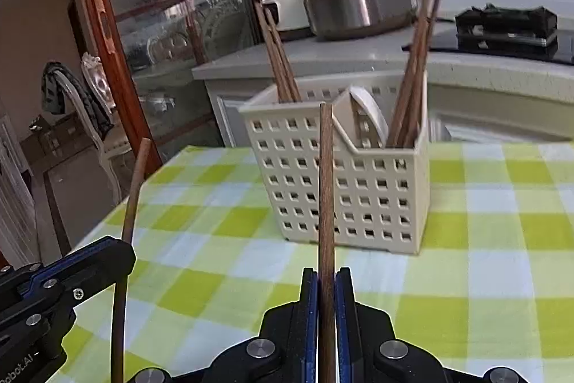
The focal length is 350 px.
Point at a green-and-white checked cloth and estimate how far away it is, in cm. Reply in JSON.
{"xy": [558, 266], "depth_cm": 25.7}
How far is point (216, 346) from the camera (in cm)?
26.3
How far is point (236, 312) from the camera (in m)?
0.29
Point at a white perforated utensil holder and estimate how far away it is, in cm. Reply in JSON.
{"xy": [380, 186], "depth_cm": 28.4}
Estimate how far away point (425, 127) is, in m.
0.29
